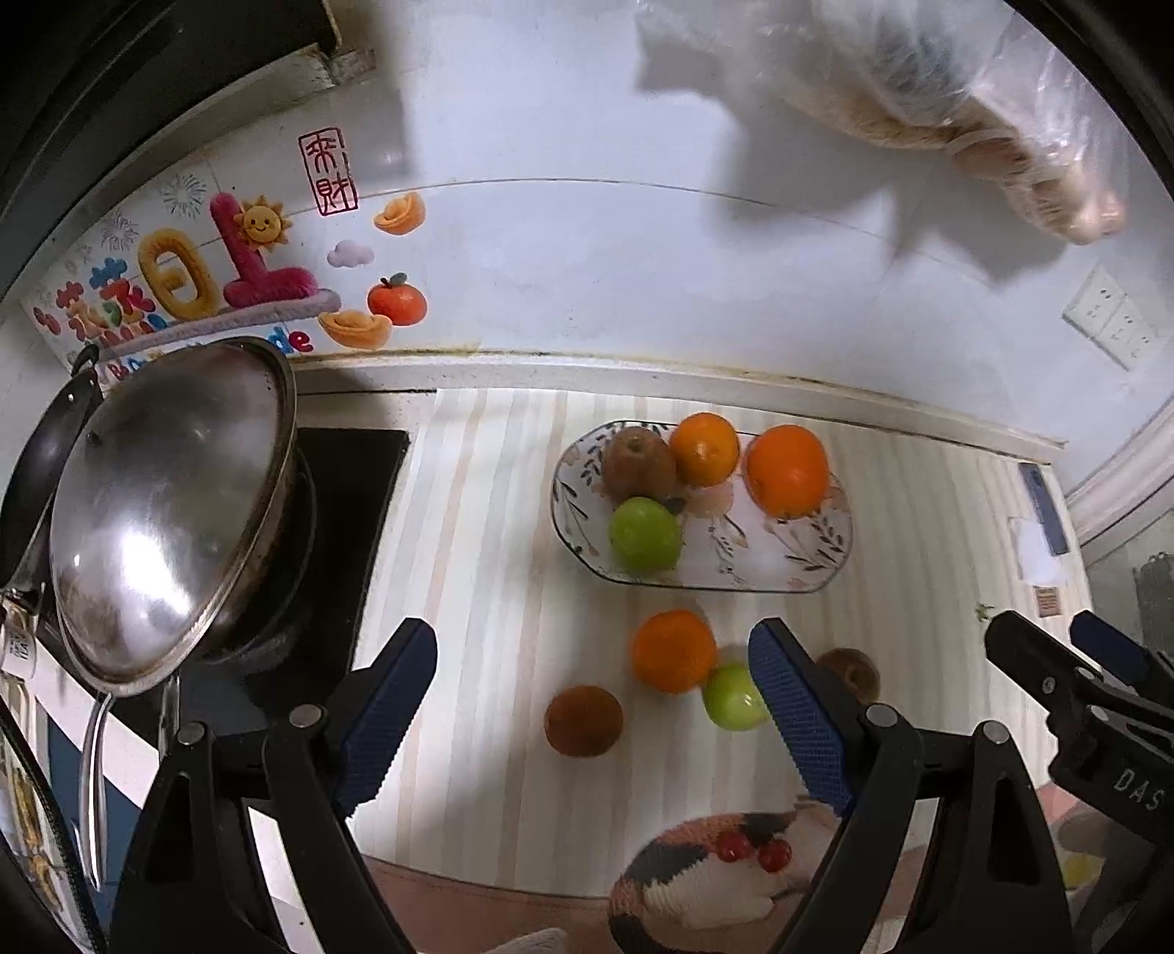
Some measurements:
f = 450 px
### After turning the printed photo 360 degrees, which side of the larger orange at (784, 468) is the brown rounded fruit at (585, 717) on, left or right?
left

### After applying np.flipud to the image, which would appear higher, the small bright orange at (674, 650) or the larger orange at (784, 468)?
the small bright orange

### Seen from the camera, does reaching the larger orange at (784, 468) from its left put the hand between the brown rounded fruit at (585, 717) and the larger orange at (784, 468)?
yes

